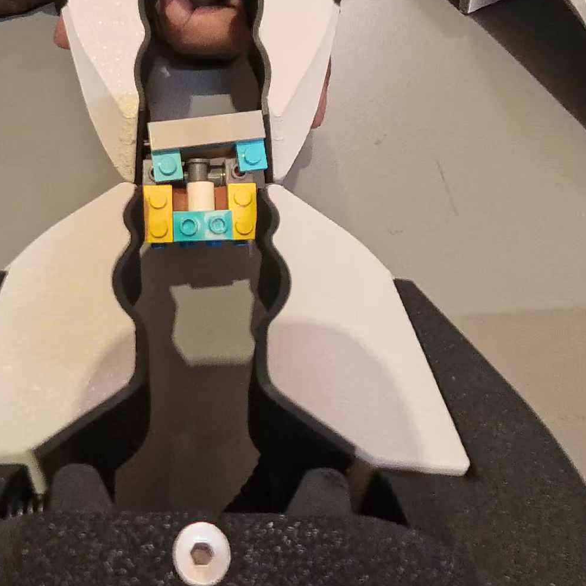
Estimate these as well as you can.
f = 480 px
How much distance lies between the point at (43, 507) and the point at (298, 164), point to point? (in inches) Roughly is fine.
About 7in, straight-line.

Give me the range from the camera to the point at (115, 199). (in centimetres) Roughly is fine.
Close to 11cm.

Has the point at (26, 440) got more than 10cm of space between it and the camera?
No.

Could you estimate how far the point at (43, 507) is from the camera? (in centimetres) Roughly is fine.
I'd estimate 7cm.

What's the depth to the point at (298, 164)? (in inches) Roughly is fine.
I'd estimate 8in.

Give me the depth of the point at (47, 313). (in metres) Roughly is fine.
0.08m, roughly.

